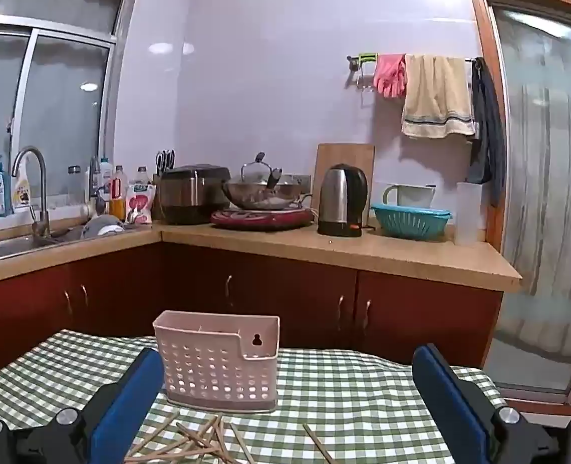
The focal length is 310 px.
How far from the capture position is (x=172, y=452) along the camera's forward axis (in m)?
0.32

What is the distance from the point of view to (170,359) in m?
0.41

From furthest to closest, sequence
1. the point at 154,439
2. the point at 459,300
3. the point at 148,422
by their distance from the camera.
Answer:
1. the point at 459,300
2. the point at 148,422
3. the point at 154,439

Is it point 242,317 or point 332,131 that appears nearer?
point 242,317

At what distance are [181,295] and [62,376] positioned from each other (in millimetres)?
633

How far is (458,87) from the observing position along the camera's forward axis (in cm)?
95.5

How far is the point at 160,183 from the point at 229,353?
982mm

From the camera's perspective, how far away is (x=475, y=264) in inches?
25.93

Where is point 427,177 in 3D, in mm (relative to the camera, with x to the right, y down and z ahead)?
(572, -233, 1146)

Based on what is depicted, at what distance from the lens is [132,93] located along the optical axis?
57.18 inches

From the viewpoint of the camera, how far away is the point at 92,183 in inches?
49.52

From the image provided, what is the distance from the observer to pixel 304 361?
0.59 metres

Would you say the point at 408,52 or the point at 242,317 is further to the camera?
the point at 408,52

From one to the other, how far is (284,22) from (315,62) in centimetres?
33.2

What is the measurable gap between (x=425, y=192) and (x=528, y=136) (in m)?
0.77

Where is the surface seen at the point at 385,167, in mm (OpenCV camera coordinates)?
(417, -275, 1226)

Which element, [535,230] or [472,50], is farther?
[535,230]

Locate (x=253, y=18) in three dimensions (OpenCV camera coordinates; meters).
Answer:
(-0.177, -1.216, 1.433)

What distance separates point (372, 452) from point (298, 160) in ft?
4.11

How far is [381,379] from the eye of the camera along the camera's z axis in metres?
0.51

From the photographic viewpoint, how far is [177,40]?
1644 millimetres

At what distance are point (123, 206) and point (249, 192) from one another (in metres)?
0.64

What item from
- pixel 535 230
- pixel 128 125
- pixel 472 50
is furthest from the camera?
pixel 128 125
